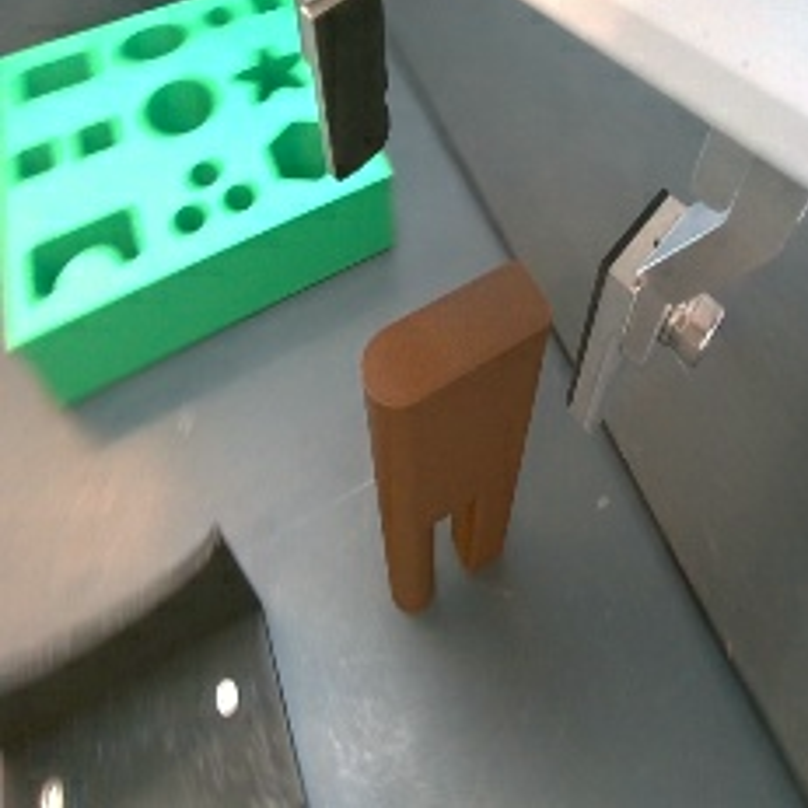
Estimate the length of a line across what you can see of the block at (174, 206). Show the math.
True span ~ 22.9 cm
Endpoints: (89, 32), (230, 321)
Apparent span = sqrt((230 - 89)**2 + (321 - 32)**2) = 322 px
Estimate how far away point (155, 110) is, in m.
0.40
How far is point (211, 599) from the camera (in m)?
0.24
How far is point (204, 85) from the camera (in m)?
0.40
